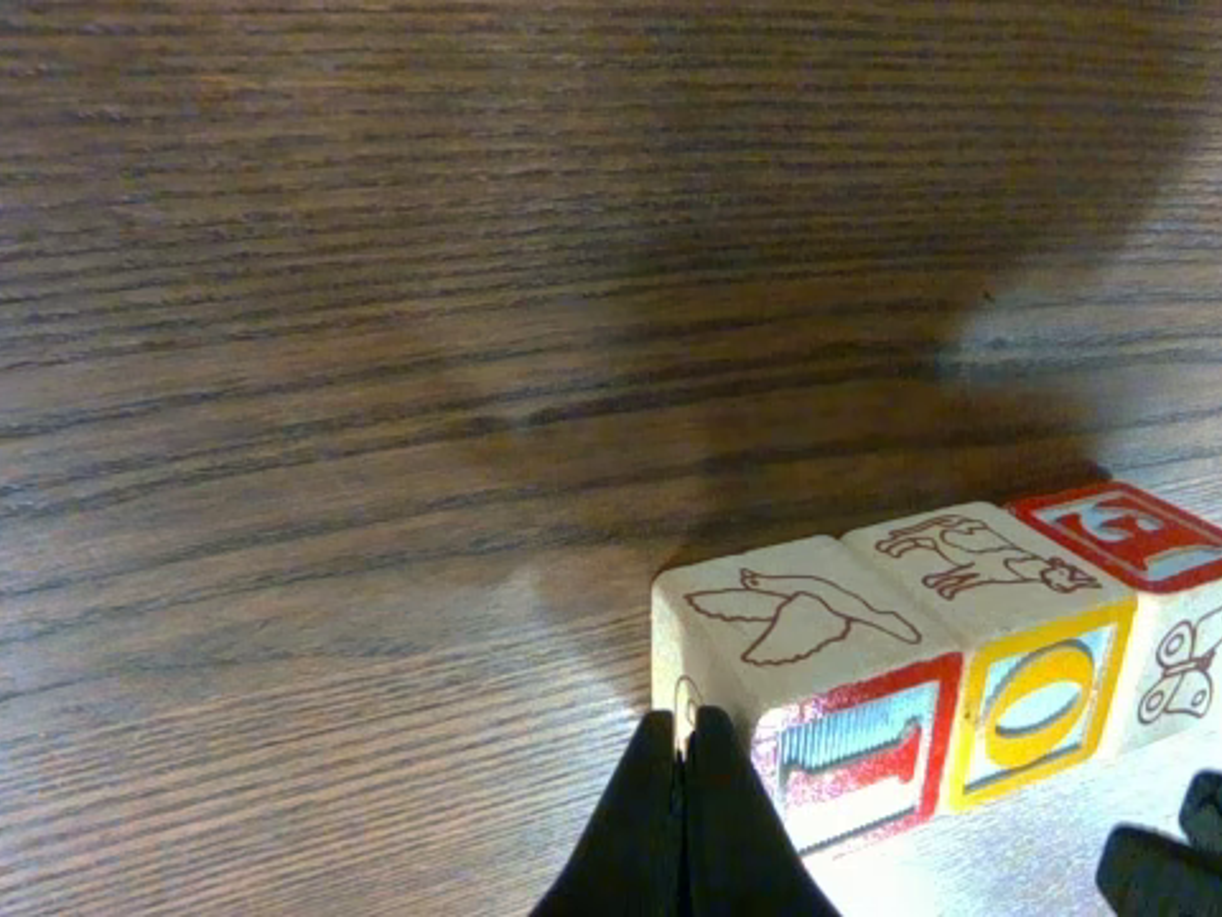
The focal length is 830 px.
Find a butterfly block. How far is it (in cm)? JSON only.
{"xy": [1195, 571], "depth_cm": 12.1}
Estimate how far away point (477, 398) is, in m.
0.096
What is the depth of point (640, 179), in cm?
9.4
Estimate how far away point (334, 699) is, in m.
0.103
